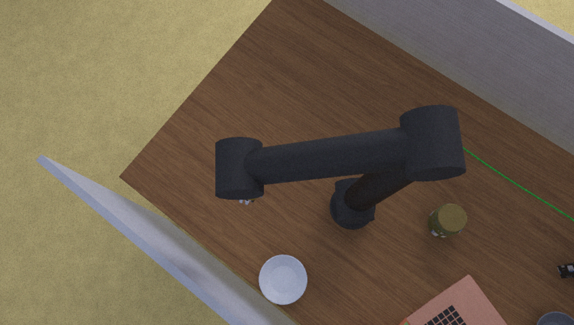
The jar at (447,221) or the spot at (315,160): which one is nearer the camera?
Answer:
The spot at (315,160)
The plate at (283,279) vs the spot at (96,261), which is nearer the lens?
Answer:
The plate at (283,279)
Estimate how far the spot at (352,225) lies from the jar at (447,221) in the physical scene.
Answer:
0.27 metres
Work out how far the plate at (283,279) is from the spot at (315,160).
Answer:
0.62 metres
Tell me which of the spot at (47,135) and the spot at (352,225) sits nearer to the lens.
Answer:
The spot at (352,225)
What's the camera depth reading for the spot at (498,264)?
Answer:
1.40 metres
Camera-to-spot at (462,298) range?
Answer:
1.37 metres
